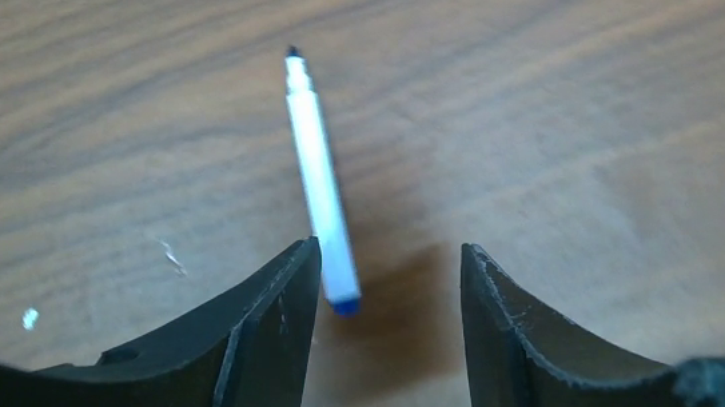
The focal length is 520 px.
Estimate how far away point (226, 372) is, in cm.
7.2
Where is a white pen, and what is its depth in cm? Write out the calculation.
Position in the image: (342, 288)
Opposite edges: (290, 47), (347, 315)
Apparent span = sqrt((347 - 290)^2 + (315 - 47)^2) = 274 px
True span ≈ 9.0 cm
Distance = focal length * true span / apparent span = 520 * 9.0 / 274 = 17.1 cm
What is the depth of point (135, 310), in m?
0.164
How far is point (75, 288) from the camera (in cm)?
16.3
